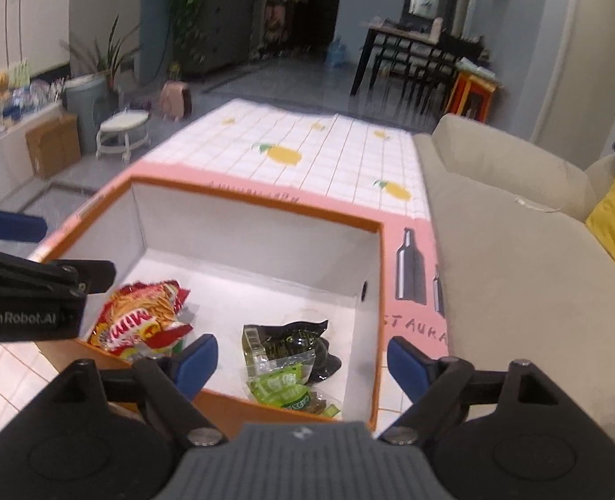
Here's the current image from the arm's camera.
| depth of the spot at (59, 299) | 10.7cm |
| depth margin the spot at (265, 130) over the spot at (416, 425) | 73.6cm |
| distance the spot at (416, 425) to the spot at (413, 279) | 39.9cm |
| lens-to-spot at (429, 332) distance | 37.7cm |
